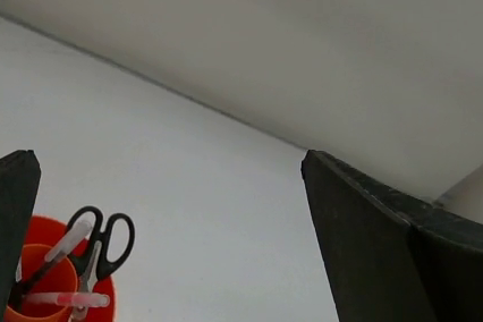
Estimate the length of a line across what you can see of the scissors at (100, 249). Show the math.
True size ≈ 5.9 cm
Edge pixels: (100, 211), (100, 279)
Size in the image = 279 - 211 = 68 px
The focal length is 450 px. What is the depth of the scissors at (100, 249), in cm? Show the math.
Distance = focal length * true size / size in the image = 450 * 5.9 / 68 = 39.0 cm
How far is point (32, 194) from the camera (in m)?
0.144
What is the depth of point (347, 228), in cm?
11.1
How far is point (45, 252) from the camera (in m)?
0.361
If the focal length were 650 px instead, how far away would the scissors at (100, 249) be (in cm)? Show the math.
Distance = focal length * true size / size in the image = 650 * 5.9 / 68 = 56.4 cm
